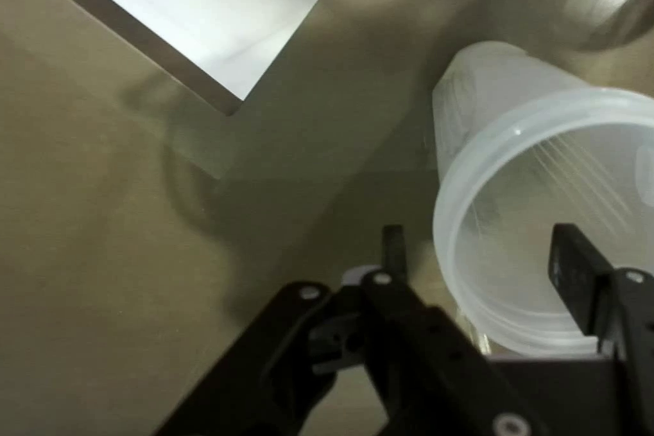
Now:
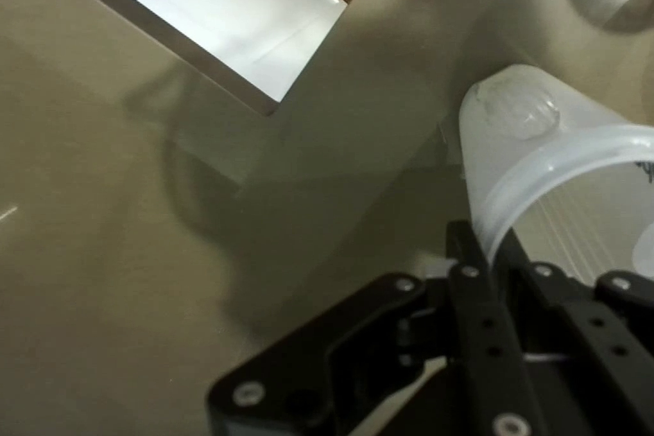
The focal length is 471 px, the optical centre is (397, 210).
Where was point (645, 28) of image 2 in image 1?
[608, 47]
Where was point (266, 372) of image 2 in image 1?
on the gripper
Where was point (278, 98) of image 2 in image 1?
[242, 97]
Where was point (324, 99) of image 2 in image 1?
[287, 101]
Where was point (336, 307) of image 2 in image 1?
on the gripper
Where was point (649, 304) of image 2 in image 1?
on the gripper
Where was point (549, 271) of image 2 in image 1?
on the gripper
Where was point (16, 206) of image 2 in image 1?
out of view
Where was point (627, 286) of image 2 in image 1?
on the gripper
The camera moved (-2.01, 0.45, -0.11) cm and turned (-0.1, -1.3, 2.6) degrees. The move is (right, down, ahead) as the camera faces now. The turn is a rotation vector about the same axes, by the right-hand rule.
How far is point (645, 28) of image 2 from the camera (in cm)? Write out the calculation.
In image 1: (608, 47)
Lens distortion: small
Corrected for the turn = (608, 47) rotated by (0.1, 1.3, -2.6) degrees = (613, 35)
Disparity in x = 613 − 645 = -32 px
Pixels from centre = 613 − 397 = 216 px
Depth = (focal length × move right − pixels from centre × move ahead) ÷ disparity = (471 × (-2.01) − 216 × (-0.11)) ÷ (-32) = (-946.71 − (-23.76)) ÷ (-32) = -922.95 ÷ (-32) = 28.8 cm
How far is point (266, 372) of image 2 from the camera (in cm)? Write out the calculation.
In image 1: it moves with the camera, so can't triangulate
Depth by eye ≈ 9.0 cm
